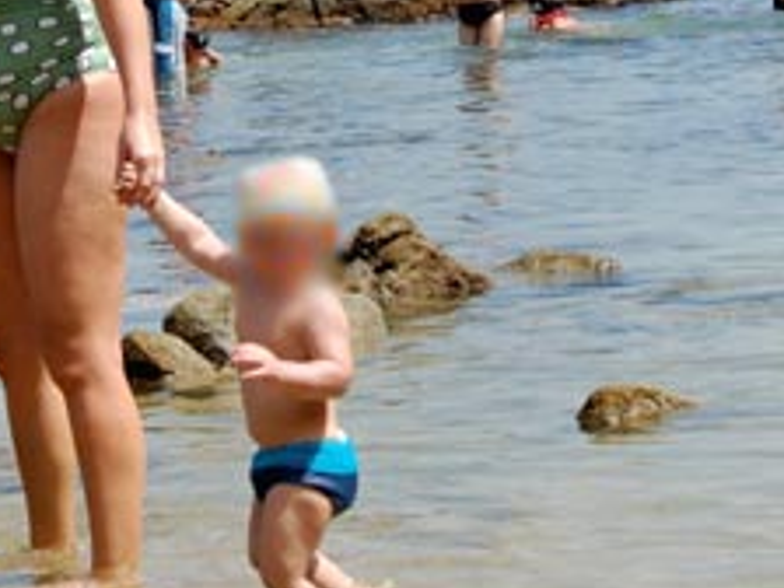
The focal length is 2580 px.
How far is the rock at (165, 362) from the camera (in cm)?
796.5
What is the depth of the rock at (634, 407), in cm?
696.5
